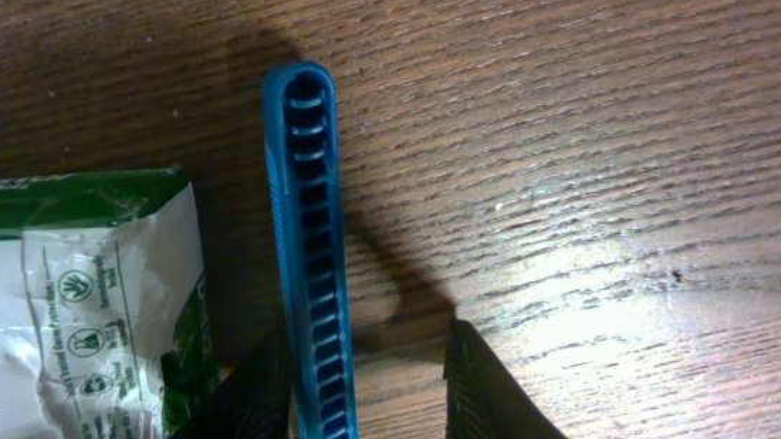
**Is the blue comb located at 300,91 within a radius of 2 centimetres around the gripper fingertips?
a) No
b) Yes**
a) No

